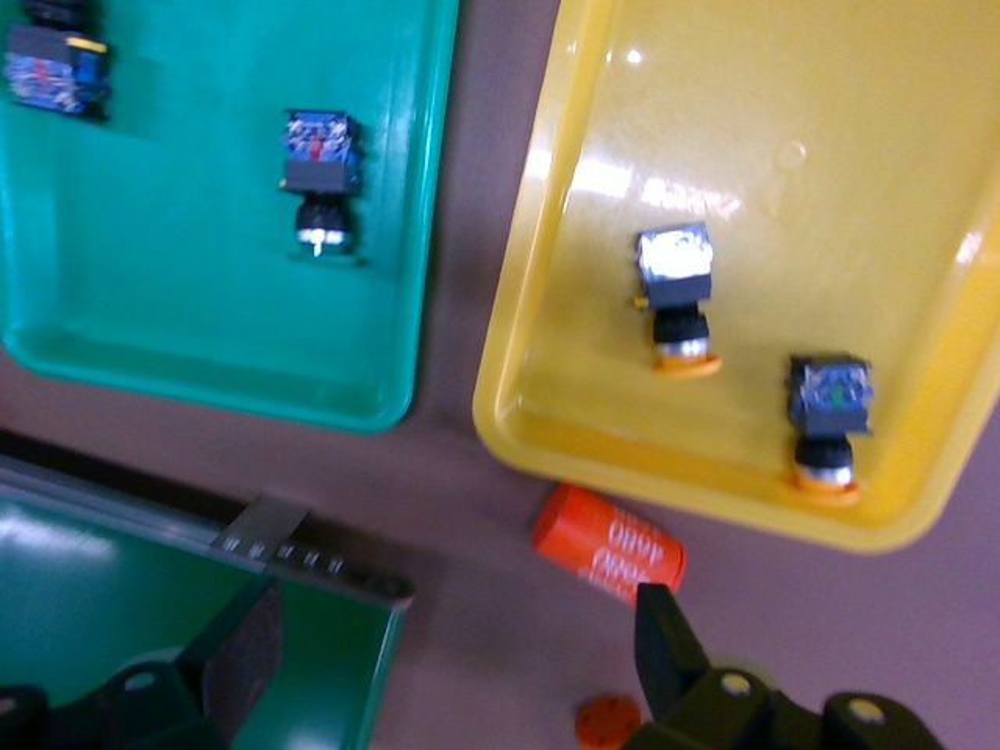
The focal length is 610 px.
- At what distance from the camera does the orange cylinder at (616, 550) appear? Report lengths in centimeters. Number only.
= 34.6
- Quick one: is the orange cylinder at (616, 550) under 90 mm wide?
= Yes
